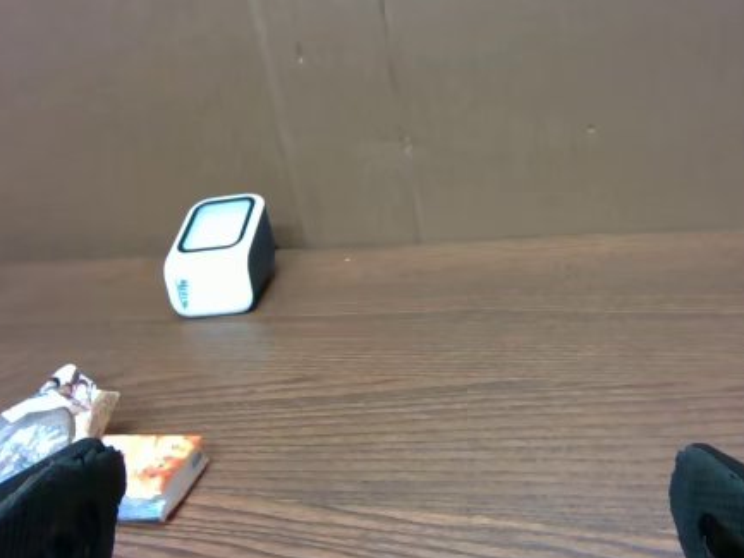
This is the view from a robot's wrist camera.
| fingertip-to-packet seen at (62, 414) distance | 0.395 meters |
